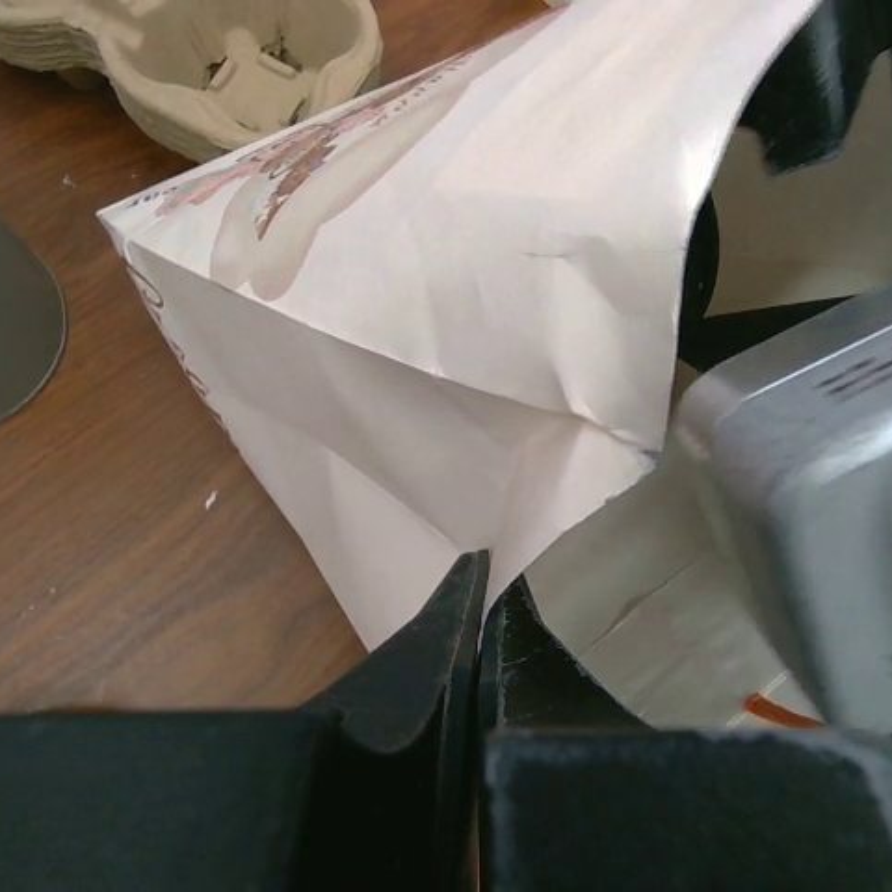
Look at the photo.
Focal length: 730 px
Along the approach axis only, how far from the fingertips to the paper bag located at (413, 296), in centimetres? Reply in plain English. Roughly 4 cm ahead of the tips.
